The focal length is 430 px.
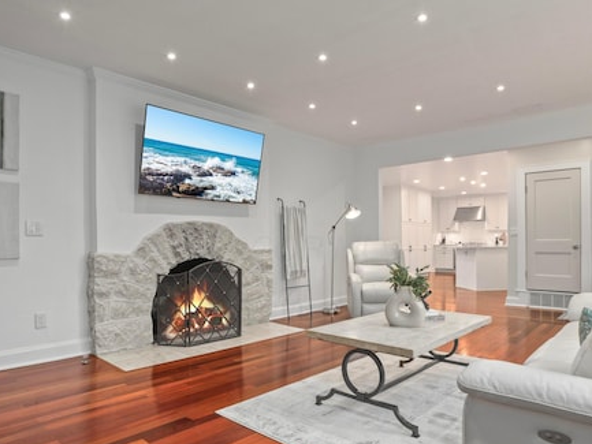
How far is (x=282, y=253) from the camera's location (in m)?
5.88

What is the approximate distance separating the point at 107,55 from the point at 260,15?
1.51 m

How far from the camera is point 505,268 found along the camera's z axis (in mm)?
8584

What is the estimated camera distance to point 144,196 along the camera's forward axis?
442 centimetres

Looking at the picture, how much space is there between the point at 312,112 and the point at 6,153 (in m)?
3.20

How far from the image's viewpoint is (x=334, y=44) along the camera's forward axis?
3.55m

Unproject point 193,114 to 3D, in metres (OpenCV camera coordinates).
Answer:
(-1.12, -1.18, 4.87)

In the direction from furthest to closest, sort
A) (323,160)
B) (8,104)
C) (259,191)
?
(323,160) → (259,191) → (8,104)

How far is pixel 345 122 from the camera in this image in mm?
5746

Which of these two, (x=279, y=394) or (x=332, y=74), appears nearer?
(x=279, y=394)

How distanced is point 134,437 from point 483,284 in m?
7.81

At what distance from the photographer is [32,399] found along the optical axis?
2.89 meters

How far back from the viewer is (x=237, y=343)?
172 inches

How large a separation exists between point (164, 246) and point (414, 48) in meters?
3.01

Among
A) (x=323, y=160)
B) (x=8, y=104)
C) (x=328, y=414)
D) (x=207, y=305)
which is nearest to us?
(x=328, y=414)

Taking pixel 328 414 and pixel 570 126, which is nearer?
pixel 328 414

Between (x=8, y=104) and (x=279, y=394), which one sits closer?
(x=279, y=394)

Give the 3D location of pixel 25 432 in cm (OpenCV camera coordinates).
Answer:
(-152, 119, 240)

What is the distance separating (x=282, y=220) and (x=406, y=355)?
12.4 feet

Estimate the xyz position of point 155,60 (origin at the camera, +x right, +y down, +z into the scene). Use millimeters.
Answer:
(-1232, -1410, 3919)

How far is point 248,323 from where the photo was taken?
17.0ft

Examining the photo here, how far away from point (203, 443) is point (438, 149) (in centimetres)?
527

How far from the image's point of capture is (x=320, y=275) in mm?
6525
